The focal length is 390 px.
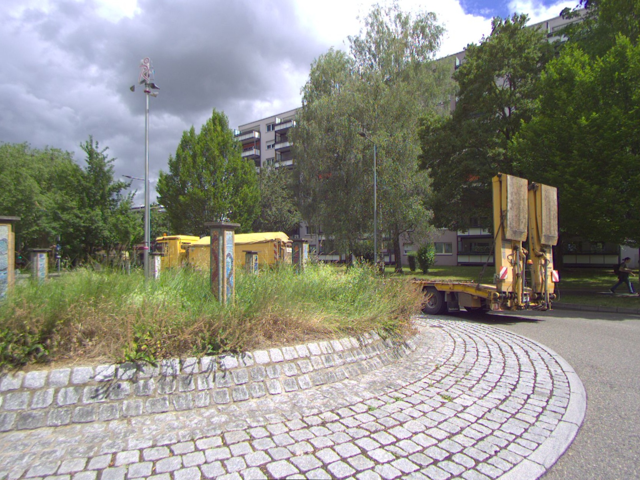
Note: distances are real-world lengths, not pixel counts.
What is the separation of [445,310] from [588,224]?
23.3ft

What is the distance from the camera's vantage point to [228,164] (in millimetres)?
23586

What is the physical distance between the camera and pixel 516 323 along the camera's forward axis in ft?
31.5

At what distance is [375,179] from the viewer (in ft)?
80.9

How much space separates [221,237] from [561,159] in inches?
504

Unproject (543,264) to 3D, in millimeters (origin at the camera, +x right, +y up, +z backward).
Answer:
(5712, -593, -10434)

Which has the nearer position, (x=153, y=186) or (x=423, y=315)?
(x=423, y=315)

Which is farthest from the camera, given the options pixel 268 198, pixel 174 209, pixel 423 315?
pixel 268 198

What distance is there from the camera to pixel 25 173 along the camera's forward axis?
2177 inches

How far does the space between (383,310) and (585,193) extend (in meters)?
10.7

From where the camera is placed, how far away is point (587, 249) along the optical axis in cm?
3559

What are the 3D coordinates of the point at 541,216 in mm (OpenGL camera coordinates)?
(5670, 570, -10450)

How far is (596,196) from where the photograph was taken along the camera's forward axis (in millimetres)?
13803

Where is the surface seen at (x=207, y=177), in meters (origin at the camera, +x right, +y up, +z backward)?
(-6.50, 3.49, -22.33)

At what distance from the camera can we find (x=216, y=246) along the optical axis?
5.88 m

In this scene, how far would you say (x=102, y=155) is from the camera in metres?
42.7

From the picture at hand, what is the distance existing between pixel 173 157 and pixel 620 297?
22.9m

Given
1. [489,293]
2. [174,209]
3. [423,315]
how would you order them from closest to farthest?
[489,293] → [423,315] → [174,209]

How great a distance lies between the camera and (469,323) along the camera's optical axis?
9028 millimetres

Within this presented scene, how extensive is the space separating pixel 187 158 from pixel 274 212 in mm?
30073

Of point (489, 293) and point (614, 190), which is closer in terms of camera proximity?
point (489, 293)

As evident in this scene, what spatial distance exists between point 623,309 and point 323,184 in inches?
726
